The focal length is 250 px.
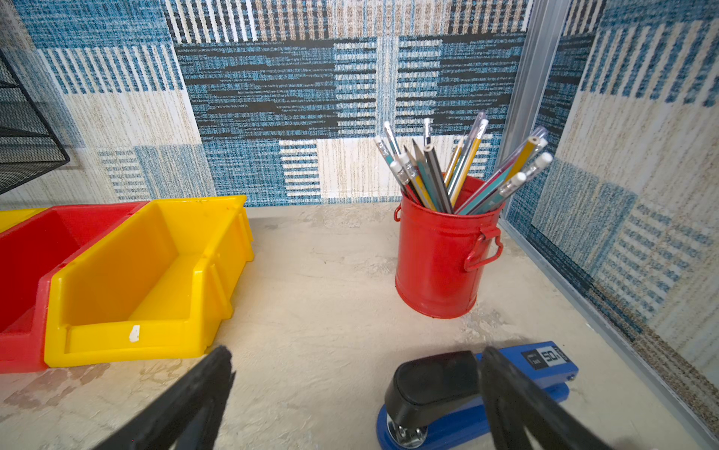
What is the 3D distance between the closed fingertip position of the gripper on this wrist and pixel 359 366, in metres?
0.147

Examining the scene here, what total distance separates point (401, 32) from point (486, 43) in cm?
13.7

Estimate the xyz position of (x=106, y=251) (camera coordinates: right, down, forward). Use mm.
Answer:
(-240, 27, 243)

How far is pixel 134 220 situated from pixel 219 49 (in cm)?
28.3

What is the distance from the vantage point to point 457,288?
9.66 inches

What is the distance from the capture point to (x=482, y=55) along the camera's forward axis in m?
0.409

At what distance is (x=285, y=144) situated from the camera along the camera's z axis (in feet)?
1.548

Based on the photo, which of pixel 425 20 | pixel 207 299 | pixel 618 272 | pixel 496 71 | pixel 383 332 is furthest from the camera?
pixel 496 71

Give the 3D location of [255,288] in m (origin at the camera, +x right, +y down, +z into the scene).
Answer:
(-0.119, 0.075, 0.303)

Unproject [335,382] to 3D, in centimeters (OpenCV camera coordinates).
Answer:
(-1.7, 12.7, 21.3)

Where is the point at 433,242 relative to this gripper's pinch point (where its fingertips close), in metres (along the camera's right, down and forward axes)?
(0.071, -0.033, 0.130)

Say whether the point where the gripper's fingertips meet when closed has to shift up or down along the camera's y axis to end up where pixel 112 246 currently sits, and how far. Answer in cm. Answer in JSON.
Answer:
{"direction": "up", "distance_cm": 2.7}

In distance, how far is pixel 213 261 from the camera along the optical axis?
0.757ft

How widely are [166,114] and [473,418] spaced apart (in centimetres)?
58.0

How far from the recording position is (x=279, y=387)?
21.0cm

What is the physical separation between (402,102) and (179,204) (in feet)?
1.216

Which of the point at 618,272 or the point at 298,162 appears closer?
the point at 618,272

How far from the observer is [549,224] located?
396mm

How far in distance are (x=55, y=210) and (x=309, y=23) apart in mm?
410

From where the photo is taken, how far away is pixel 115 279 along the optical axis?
0.251 metres

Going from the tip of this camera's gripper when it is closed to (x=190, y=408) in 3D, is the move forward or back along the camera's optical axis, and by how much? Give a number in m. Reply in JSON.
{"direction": "back", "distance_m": 0.022}

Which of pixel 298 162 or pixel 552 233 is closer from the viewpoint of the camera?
pixel 552 233

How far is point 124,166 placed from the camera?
482 millimetres

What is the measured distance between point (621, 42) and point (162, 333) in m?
0.535

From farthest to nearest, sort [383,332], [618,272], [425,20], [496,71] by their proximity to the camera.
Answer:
[496,71], [425,20], [618,272], [383,332]

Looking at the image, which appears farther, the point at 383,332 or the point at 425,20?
the point at 425,20

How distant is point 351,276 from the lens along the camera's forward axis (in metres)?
0.317
